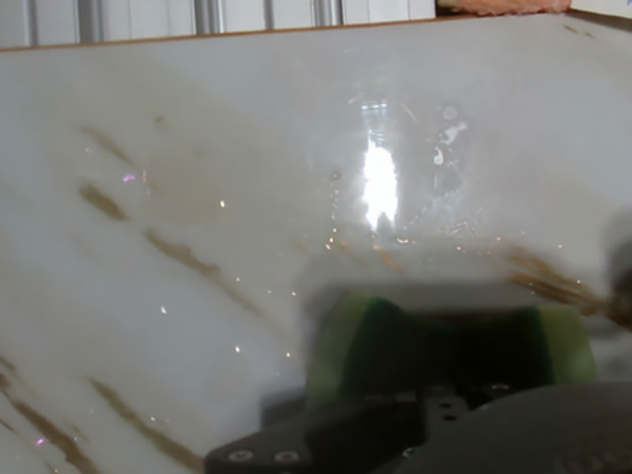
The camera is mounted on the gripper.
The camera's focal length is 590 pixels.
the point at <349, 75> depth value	22.3 centimetres.
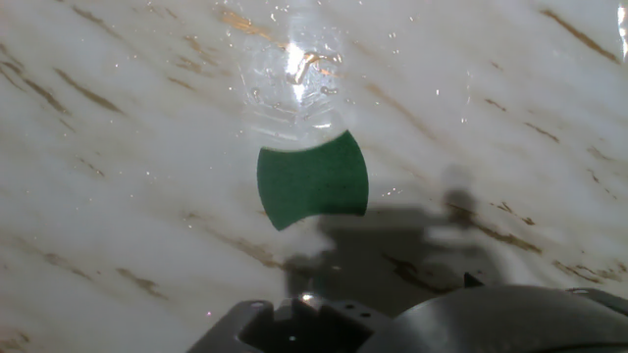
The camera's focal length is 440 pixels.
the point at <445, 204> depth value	43.3 centimetres.
